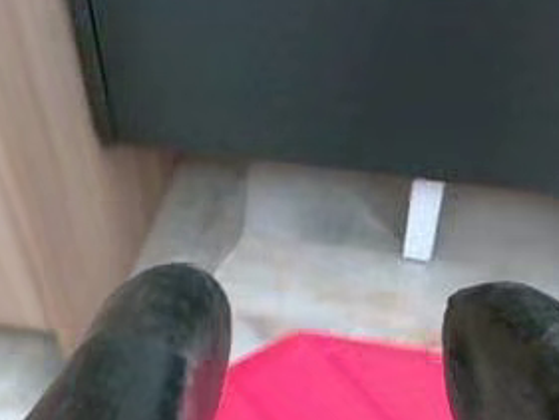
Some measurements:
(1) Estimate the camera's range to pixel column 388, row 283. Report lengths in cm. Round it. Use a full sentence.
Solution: Pixel column 388, row 283 has a depth from the camera of 104 cm.
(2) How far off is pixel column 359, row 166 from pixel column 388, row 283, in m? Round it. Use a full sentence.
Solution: Measured in 3D, the distance from pixel column 388, row 283 to pixel column 359, row 166 is 0.23 m.
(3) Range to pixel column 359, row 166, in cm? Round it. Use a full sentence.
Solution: The range from the camera to pixel column 359, row 166 is 86 cm.
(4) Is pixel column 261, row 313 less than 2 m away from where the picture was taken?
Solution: yes
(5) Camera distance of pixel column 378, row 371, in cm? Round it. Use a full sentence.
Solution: Pixel column 378, row 371 sits 40 cm from the camera.
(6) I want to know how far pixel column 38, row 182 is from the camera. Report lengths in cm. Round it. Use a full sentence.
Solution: From where the picture was taken, pixel column 38, row 182 is about 76 cm away.
